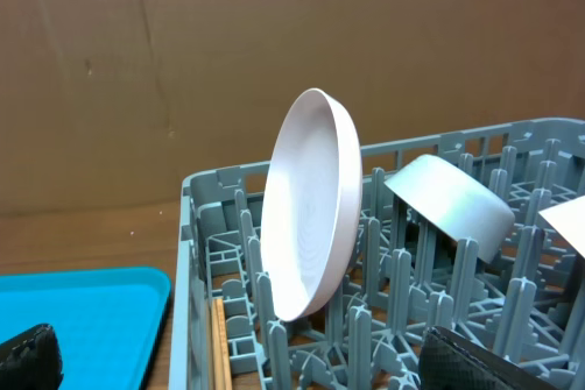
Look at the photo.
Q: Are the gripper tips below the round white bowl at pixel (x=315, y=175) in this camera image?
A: yes
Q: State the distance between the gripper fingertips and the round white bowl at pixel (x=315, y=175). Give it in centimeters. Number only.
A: 25.3
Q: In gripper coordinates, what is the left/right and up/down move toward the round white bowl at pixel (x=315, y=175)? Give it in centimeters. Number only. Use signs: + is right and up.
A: (6.6, -4.1)
